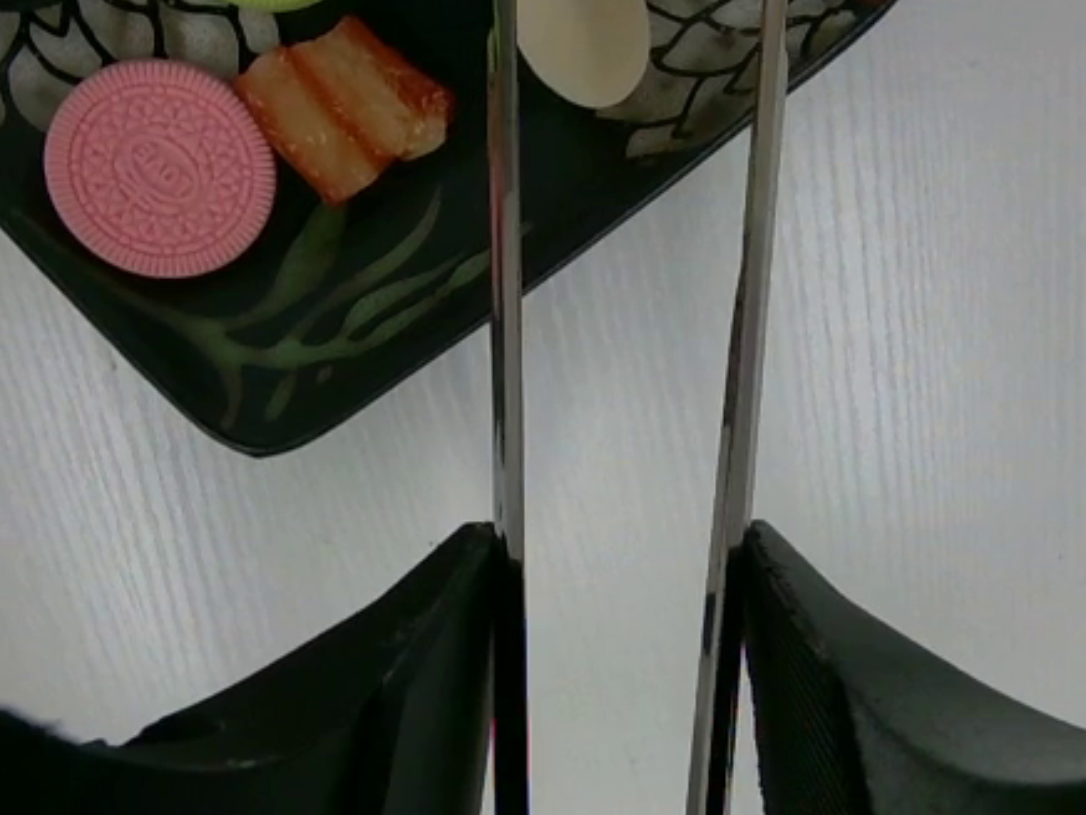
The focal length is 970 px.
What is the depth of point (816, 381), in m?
0.254
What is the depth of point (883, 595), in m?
0.276
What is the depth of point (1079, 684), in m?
0.294
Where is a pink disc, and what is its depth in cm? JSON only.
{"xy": [157, 157], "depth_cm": 19.8}
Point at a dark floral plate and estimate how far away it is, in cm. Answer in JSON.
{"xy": [274, 346], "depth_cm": 21.3}
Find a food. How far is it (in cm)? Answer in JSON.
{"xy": [344, 108], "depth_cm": 20.3}
